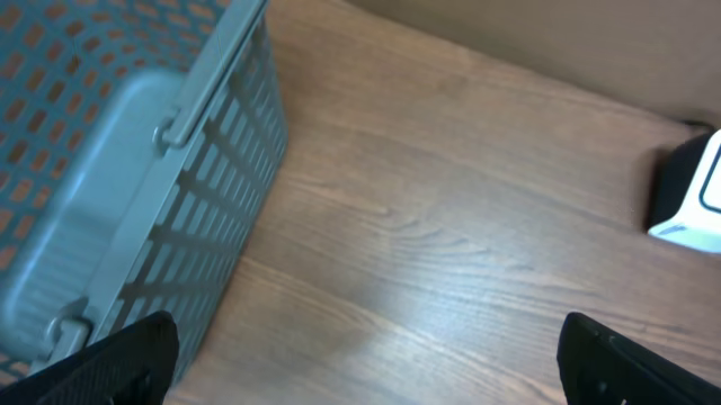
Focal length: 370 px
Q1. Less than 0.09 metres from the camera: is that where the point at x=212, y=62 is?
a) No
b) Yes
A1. a)

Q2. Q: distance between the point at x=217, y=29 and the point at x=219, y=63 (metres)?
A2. 0.020 metres.

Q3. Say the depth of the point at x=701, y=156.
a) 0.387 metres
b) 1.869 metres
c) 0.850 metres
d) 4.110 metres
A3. a)

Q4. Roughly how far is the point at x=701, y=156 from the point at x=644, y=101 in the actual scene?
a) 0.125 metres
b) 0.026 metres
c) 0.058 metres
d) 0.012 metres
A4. a)

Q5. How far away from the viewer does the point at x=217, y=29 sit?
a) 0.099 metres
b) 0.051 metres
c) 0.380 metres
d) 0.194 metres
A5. d)

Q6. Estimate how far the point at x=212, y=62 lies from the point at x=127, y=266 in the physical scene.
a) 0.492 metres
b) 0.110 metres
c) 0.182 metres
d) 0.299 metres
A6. b)

